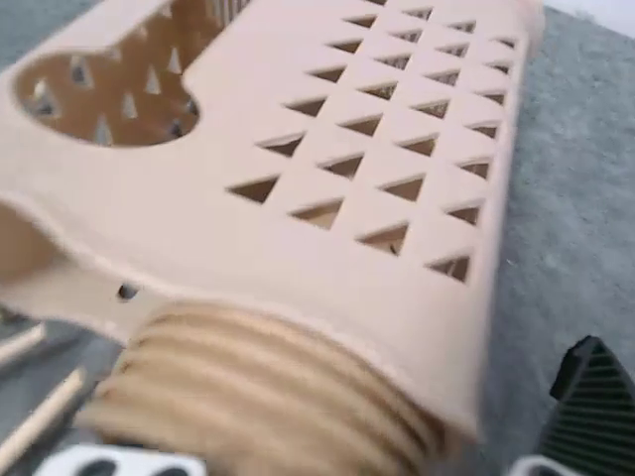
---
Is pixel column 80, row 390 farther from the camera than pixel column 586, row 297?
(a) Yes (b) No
b
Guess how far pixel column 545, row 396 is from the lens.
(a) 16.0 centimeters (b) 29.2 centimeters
a
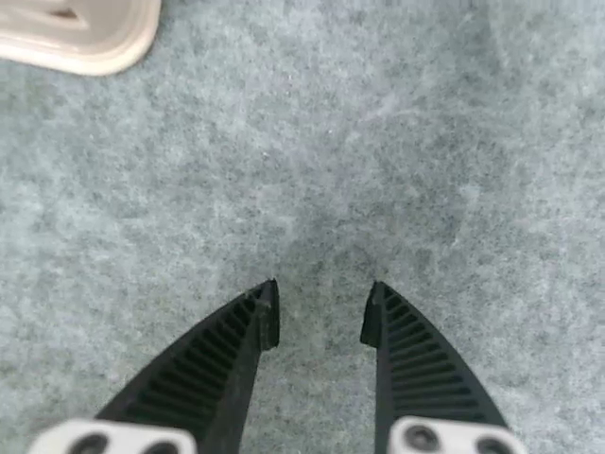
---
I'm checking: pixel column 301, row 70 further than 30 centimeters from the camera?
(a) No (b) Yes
a
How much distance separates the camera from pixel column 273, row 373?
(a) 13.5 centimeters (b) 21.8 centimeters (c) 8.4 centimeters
a
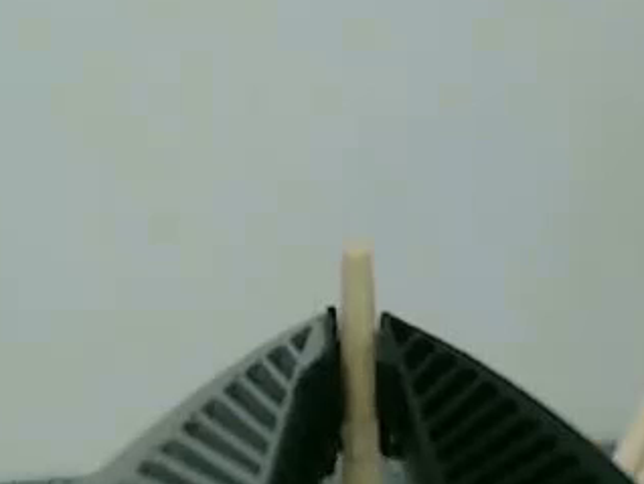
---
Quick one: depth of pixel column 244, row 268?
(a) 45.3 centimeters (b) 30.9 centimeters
a
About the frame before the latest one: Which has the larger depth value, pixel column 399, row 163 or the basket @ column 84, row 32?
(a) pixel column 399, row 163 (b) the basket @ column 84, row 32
a
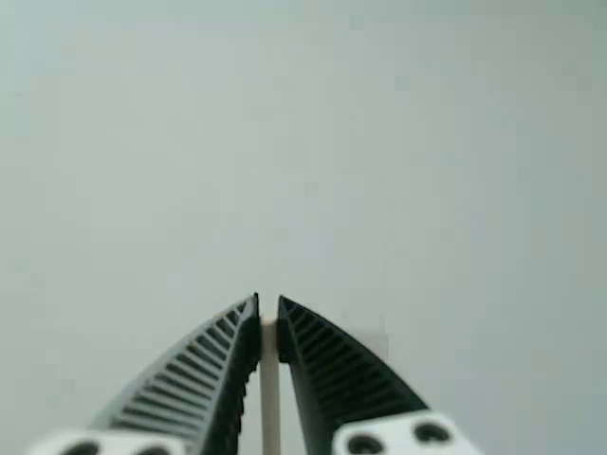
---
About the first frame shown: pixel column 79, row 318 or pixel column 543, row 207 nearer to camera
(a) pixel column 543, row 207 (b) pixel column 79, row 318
b
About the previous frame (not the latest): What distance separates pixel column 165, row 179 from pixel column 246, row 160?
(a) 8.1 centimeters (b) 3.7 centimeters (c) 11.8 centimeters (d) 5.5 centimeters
b
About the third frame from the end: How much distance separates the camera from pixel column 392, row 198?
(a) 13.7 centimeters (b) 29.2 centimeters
a
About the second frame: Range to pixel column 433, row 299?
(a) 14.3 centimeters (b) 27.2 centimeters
a
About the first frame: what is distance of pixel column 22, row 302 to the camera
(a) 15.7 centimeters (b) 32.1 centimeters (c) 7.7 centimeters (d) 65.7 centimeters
a
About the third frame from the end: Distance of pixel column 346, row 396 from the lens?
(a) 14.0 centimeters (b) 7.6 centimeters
a
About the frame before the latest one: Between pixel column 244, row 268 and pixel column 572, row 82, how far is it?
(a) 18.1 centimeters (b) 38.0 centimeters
a
